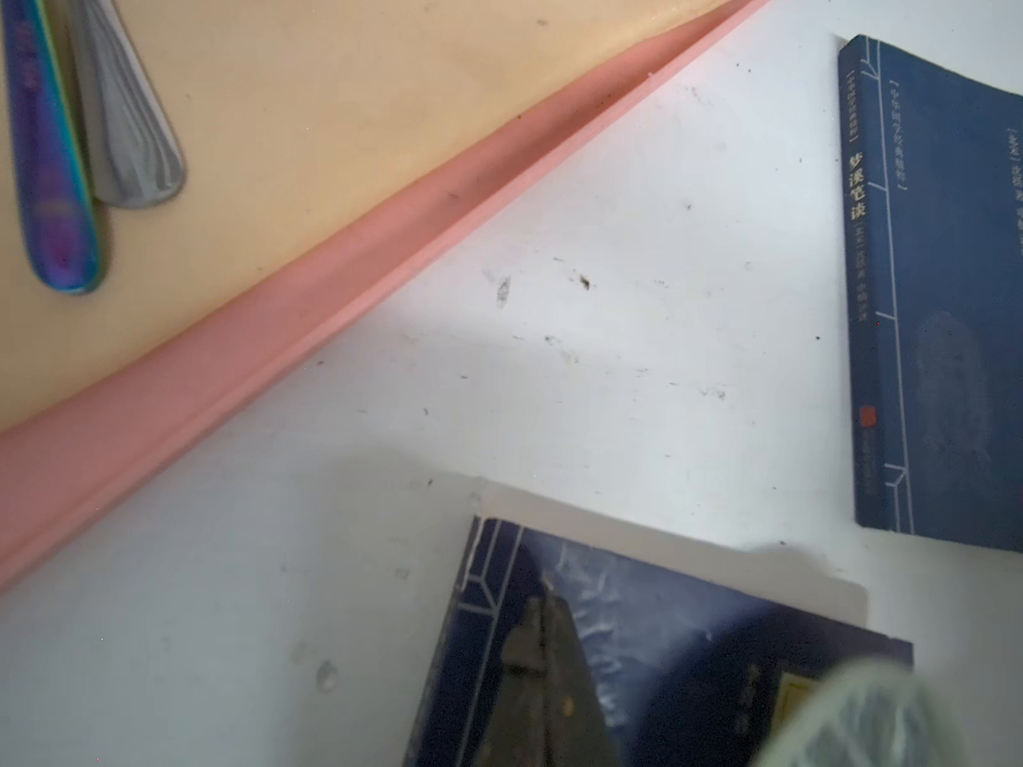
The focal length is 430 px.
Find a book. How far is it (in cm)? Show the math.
Pixel: (1004, 310)
Edges: (995, 89), (1004, 548)
Size in pixels = sqrt((1004 - 995)^2 + (548 - 89)^2) = 459 px
True size ≈ 17.4 cm
Depth = focal length * true size / size in pixels = 430 * 17.4 / 459 = 16.3 cm
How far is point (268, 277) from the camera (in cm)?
9.7
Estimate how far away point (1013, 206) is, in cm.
17.2
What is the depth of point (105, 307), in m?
0.087
